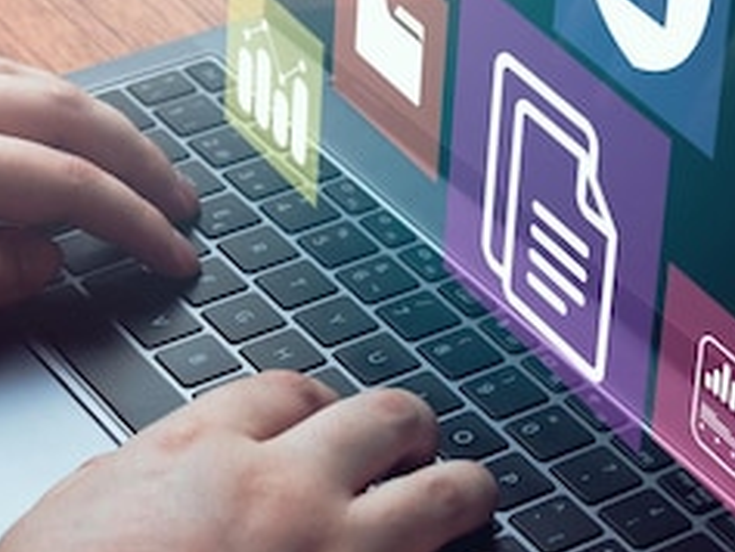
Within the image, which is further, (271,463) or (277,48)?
(277,48)

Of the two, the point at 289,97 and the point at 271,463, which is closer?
the point at 271,463

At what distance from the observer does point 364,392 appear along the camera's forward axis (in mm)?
715

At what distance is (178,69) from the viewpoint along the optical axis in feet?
2.99

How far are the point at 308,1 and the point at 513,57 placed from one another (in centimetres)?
15

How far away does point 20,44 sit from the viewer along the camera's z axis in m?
0.94

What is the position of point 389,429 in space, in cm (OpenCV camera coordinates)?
(1, 5, 67)

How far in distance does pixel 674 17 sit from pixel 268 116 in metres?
0.23

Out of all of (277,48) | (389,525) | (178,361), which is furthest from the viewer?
(277,48)

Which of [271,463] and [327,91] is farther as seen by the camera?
[327,91]

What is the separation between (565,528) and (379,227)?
0.18 m

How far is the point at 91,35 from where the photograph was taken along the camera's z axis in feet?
3.12

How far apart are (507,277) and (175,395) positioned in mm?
135

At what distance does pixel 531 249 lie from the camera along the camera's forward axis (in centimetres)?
79

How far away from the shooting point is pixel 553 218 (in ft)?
2.56

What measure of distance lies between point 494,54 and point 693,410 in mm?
157

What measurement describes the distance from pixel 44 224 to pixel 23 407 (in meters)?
0.09

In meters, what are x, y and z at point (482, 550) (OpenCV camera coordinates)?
(0.04, 0.09, 0.67)

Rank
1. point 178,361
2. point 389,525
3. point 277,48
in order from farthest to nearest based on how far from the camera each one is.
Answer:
point 277,48
point 178,361
point 389,525

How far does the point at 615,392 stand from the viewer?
0.74 meters

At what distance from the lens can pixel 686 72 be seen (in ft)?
2.30

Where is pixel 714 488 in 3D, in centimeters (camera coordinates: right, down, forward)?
(11, 7, 70)

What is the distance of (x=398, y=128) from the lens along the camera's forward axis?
853 mm
